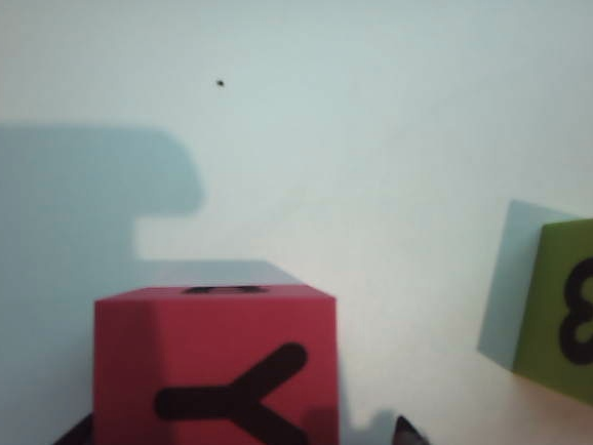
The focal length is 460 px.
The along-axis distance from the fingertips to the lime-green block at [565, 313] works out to 5 centimeters.
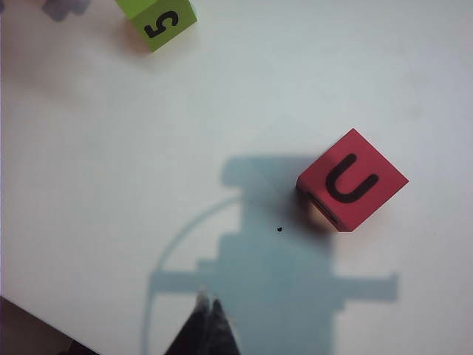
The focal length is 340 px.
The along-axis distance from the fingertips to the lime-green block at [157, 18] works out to 25 centimeters.
